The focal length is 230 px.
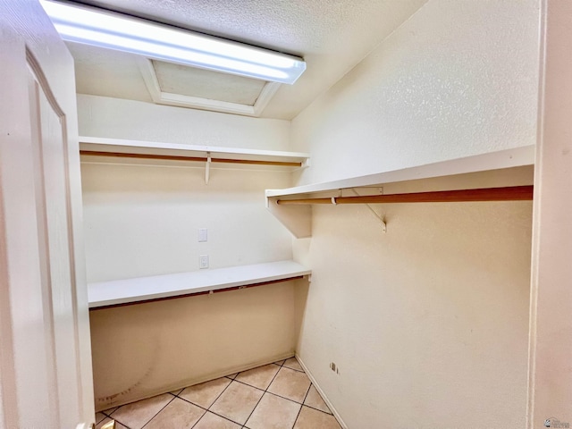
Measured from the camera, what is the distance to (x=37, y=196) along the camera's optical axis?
46 cm

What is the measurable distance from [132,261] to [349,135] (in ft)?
5.89

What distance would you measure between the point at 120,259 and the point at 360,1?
2.09 m

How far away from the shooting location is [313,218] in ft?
6.26

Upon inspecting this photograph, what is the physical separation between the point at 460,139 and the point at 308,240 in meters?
1.33

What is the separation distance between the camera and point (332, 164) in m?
1.59

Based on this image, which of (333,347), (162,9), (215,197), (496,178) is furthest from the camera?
(215,197)

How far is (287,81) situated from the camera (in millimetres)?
1418

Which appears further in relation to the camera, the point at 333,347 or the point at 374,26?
the point at 333,347

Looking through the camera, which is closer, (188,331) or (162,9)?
(162,9)

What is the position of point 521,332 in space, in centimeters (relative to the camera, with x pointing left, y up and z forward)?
(-70, -35, 69)

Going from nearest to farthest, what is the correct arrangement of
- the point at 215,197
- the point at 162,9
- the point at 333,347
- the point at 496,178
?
1. the point at 496,178
2. the point at 162,9
3. the point at 333,347
4. the point at 215,197

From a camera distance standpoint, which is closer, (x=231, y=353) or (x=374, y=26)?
(x=374, y=26)

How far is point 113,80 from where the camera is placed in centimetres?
148

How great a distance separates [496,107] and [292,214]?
1.33m

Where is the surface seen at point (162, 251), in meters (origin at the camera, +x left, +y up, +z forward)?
(0.98, -0.29, 1.84)

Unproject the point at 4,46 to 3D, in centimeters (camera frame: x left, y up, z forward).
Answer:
(44, 26, 37)

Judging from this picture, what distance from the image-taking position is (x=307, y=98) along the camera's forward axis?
1771mm

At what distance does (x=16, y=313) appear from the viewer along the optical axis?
0.35m

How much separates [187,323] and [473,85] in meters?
2.26

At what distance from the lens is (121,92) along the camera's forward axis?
1.61m

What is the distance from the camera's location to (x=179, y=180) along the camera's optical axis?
1.87 m

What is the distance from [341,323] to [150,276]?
147cm
